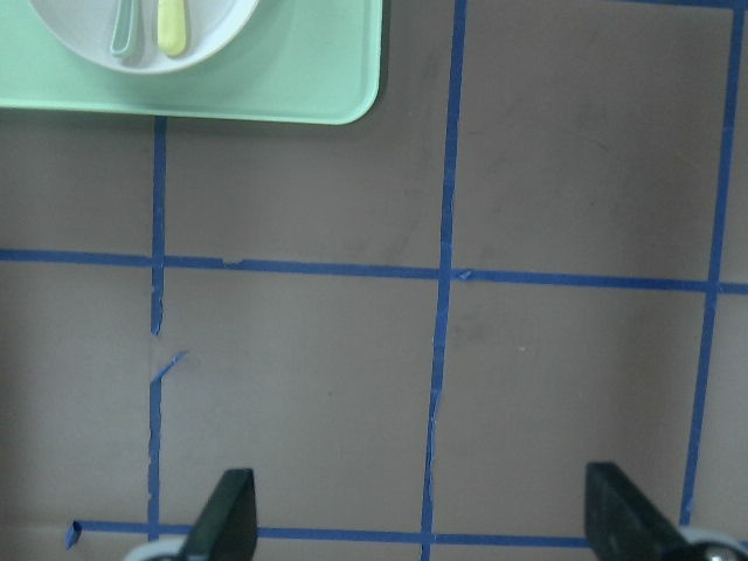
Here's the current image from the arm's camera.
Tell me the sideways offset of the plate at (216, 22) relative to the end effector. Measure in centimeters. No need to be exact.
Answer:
14 centimeters to the left
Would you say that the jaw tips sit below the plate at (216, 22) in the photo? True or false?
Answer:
true
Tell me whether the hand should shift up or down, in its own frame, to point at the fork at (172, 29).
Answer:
up
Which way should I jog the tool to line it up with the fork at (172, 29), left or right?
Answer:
left
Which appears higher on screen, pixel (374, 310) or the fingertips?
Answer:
pixel (374, 310)
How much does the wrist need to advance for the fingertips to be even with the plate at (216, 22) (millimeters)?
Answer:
approximately 299 millimeters
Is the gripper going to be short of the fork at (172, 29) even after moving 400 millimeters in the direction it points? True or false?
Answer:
false
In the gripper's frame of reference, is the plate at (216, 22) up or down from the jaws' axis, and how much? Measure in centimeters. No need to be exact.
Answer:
24 centimeters up
